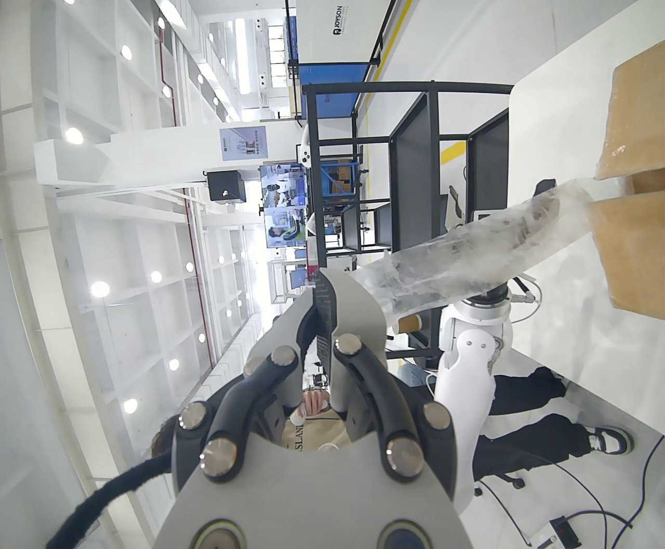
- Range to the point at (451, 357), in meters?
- 0.401 meters.
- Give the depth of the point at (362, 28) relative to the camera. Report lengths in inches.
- 98.1 inches.
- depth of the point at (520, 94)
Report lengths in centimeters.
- 49.3 centimeters.
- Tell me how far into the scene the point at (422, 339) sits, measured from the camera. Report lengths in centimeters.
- 85.1 centimeters.
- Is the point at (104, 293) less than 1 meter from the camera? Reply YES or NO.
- NO.
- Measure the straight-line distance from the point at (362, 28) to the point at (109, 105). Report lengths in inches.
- 123.0 inches.
